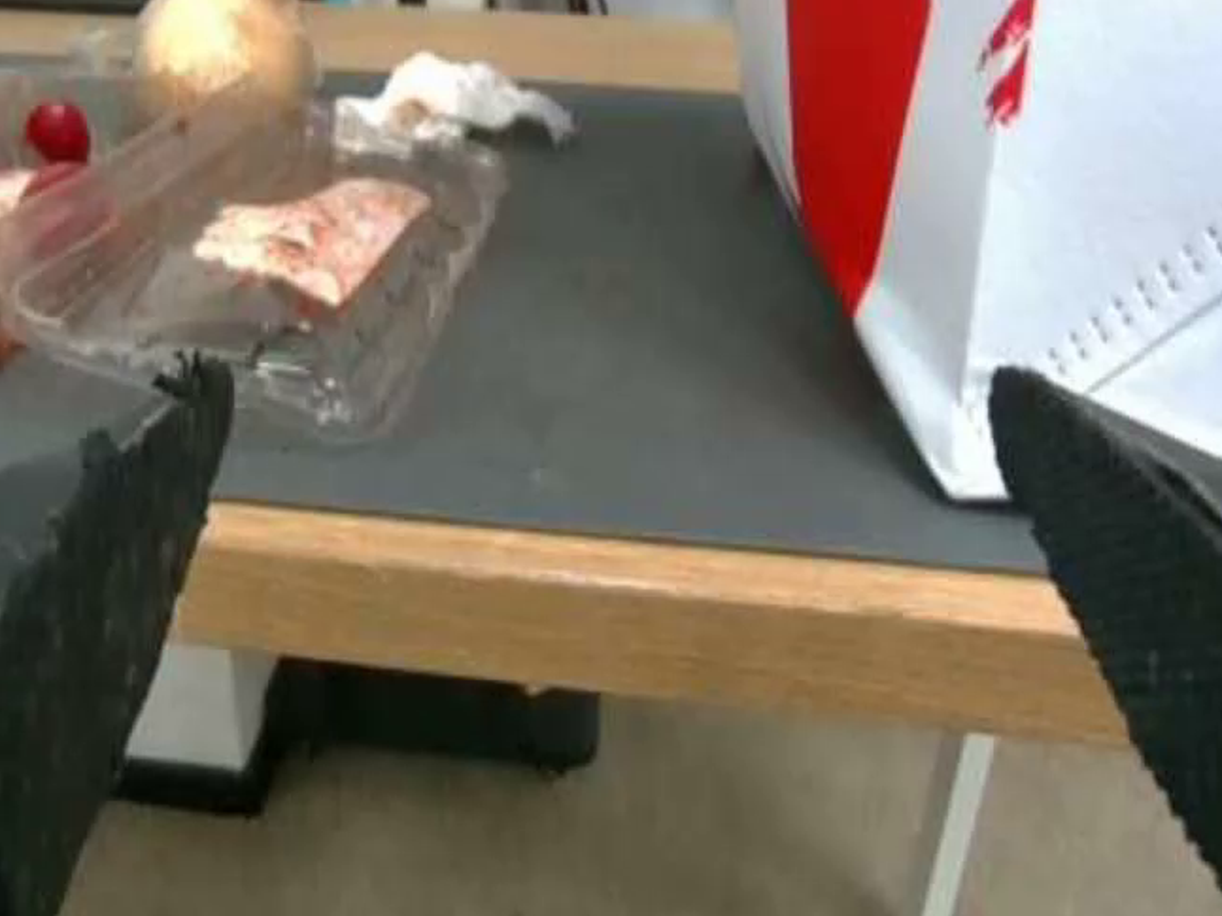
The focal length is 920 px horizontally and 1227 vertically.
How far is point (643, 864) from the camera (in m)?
1.089
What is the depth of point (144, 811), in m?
1.112
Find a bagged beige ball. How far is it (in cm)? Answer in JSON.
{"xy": [221, 21], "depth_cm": 43.6}
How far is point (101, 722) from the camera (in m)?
0.091
